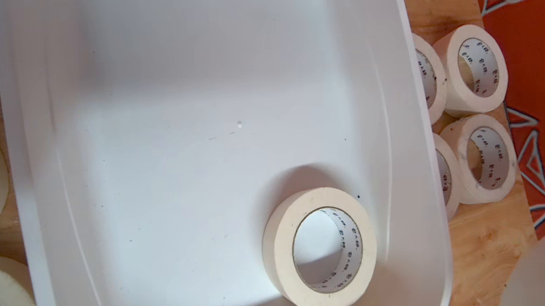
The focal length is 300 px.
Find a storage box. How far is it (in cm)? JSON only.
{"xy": [184, 107], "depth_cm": 30.1}
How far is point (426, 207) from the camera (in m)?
0.302
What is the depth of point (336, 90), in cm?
36.6
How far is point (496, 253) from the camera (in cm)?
43.6
